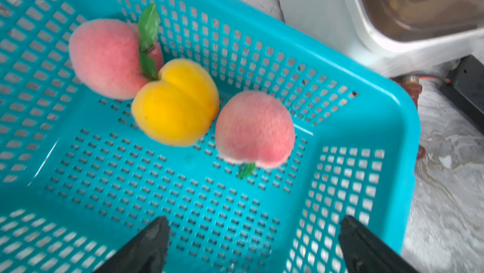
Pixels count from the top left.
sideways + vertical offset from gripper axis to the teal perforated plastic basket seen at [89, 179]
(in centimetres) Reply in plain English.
To center the teal perforated plastic basket seen at [89, 179] on the tool axis, the gripper moves 18.2 centimeters to the left and 5.2 centimeters down.
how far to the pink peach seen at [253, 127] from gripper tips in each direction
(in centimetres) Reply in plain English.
To bring the fingertips to the pink peach seen at [253, 127], the gripper must move 0.2 centimeters to the left, 1.5 centimeters up and 7.7 centimeters forward.
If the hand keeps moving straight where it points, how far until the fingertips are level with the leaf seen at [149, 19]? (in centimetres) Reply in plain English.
The gripper's remaining advance to be level with the leaf seen at [149, 19] is 13.4 centimeters.
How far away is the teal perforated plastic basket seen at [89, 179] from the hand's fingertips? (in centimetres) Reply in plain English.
Distance from the fingertips to the teal perforated plastic basket: 20.9 centimeters.
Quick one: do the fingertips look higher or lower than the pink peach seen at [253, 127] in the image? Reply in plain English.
In the image, the fingertips appear lower than the pink peach seen at [253, 127].
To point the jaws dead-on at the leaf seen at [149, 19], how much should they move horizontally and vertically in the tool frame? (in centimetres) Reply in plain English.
Aligning the claw with the leaf seen at [149, 19] in the gripper frame takes 10.2 centimeters to the left and 9.2 centimeters up.
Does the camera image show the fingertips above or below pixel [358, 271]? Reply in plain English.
In the camera image, the fingertips are above pixel [358, 271].
